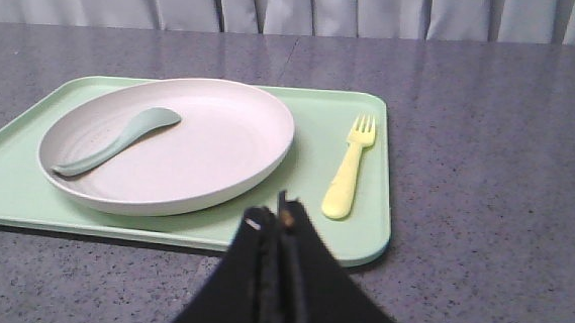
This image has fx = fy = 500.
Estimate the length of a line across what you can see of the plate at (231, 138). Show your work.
True size ~ 21.7 cm
Edge pixels: (40, 168), (294, 126)
Size in pixels = sqrt((294 - 40)**2 + (168 - 126)**2) = 257 px
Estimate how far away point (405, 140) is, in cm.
48.9
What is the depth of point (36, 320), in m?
0.308
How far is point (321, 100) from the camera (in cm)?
56.8
